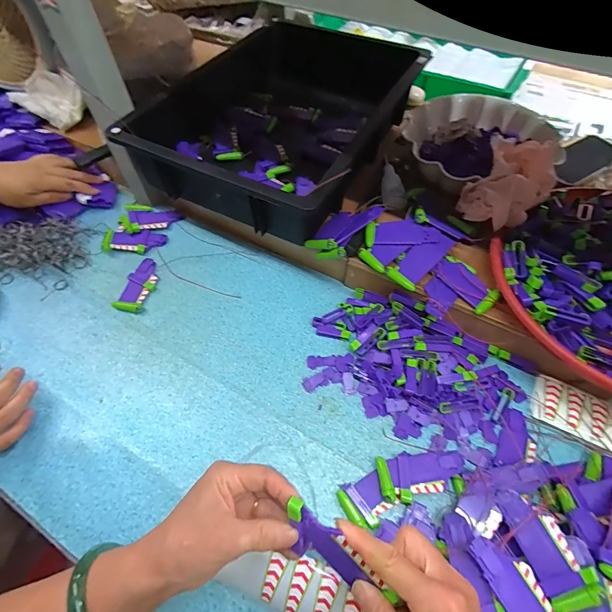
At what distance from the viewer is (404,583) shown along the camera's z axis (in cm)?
22.0

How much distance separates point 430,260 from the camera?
438 mm

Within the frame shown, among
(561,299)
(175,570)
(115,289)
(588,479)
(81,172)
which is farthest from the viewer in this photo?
(81,172)

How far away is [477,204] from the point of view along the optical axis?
43.8 cm

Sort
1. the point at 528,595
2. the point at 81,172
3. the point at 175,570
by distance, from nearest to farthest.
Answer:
the point at 175,570 < the point at 528,595 < the point at 81,172

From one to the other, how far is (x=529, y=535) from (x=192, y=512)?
0.966ft

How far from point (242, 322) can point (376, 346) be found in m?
0.182

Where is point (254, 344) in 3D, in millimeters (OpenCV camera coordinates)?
(-68, 51, 464)

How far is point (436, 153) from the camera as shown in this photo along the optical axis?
546 millimetres

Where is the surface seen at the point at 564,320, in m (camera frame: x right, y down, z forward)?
(0.284, 0.016, 0.386)

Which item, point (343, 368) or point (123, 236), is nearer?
point (343, 368)

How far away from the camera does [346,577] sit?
26.3 cm

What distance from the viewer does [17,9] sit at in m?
0.570

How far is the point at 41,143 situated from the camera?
605 millimetres

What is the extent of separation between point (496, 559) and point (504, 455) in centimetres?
10.8

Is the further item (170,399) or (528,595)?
(170,399)

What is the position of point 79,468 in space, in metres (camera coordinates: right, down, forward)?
(-0.246, 0.176, 0.381)

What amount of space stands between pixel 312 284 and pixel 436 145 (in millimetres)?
302

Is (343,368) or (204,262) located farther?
(204,262)

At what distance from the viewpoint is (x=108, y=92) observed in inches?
17.69

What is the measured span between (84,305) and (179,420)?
229mm

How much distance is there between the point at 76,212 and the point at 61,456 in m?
0.385

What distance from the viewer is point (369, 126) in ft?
1.506
